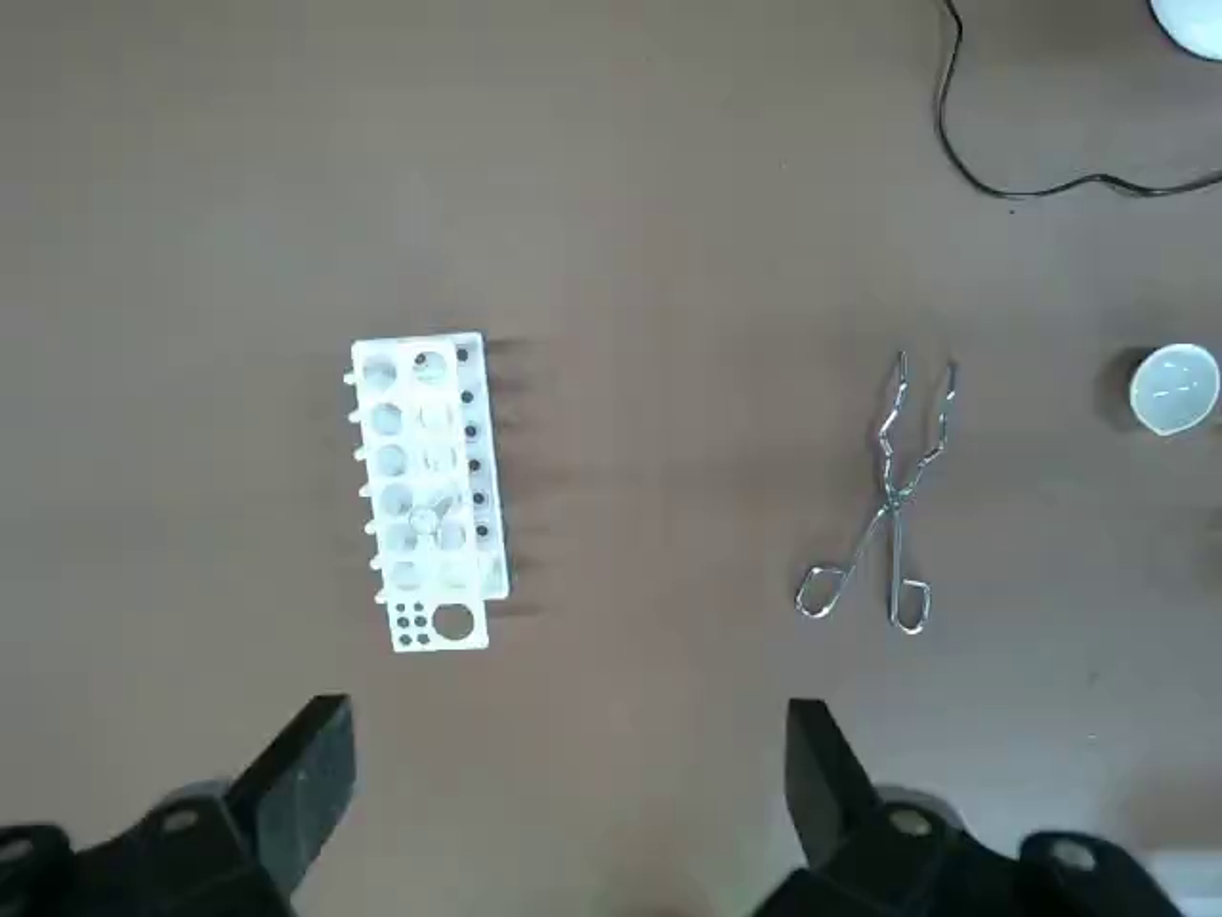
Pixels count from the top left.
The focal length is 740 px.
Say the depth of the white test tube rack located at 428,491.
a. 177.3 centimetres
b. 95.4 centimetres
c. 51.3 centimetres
c. 51.3 centimetres
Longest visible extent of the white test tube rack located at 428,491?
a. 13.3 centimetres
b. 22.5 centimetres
b. 22.5 centimetres
